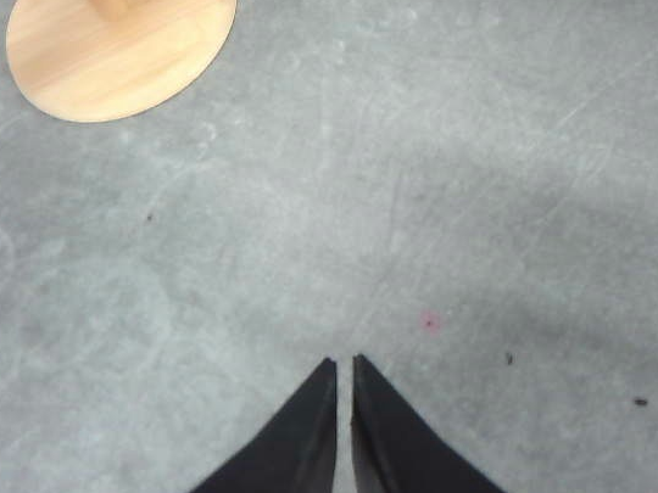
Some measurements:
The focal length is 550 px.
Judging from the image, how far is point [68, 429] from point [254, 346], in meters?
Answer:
Roughly 0.095 m.
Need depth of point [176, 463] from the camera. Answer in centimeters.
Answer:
Close to 24.9 cm.
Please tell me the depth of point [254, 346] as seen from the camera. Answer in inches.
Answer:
Close to 10.3 in.
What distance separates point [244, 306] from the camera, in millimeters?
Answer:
Somewhere near 269 mm.
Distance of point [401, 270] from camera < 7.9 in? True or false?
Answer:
false
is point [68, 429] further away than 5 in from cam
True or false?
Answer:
true
